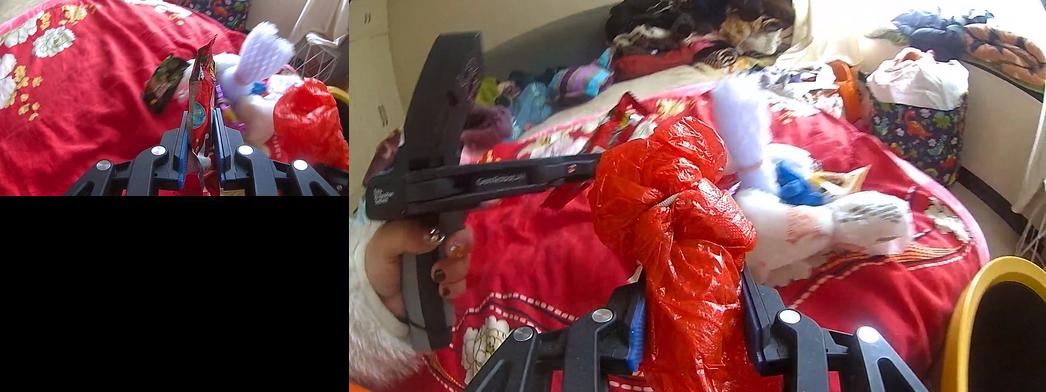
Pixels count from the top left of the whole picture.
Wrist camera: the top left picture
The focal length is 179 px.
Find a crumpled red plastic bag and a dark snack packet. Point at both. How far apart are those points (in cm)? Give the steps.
Crumpled red plastic bag: pixel (310, 119), depth ≈ 9.8 cm
Dark snack packet: pixel (166, 83), depth ≈ 21.5 cm
Gap across the image ≈ 11.4 cm
Depth gap = 21.5 − 9.8 = 11.7 cm
Distance = √(gap across the image² + depth gap²) = √(11.4² + 11.7²) = 16.3 cm
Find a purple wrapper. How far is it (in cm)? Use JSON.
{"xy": [230, 113], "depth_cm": 21.2}
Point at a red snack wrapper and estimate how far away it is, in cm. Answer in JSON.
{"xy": [201, 99], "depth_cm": 10.6}
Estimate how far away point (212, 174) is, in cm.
9.1
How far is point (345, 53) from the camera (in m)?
1.168
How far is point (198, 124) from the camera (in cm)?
10.0
